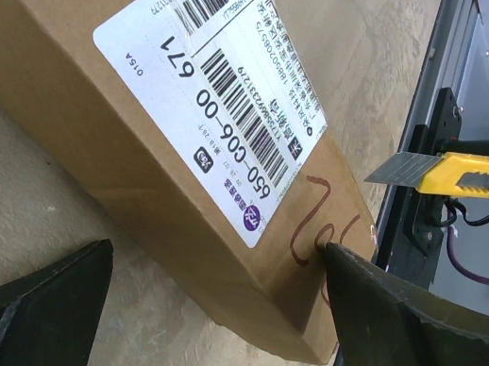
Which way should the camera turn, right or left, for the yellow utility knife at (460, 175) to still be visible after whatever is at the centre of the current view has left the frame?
right

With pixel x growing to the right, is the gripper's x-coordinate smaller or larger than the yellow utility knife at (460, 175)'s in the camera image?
smaller

